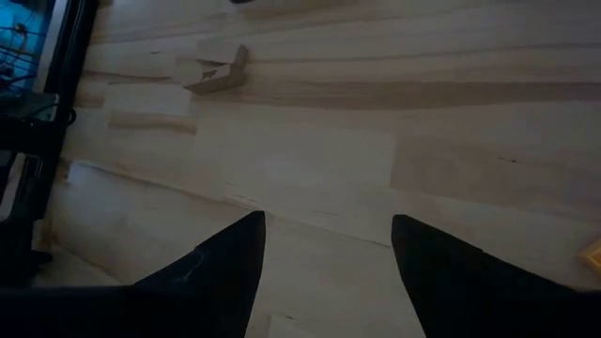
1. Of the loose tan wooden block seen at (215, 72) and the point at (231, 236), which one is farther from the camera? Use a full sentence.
Of the two, the point at (231, 236) and the loose tan wooden block seen at (215, 72), the farther is the loose tan wooden block seen at (215, 72).
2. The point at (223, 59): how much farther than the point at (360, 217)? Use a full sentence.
The extra depth of the point at (223, 59) over the point at (360, 217) is 104 millimetres.
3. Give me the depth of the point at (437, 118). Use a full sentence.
The camera depth at the point at (437, 118) is 245 millimetres.
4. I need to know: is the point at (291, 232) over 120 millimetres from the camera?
Yes.
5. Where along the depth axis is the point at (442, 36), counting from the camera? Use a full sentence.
The point at (442, 36) has a depth from the camera of 253 millimetres.
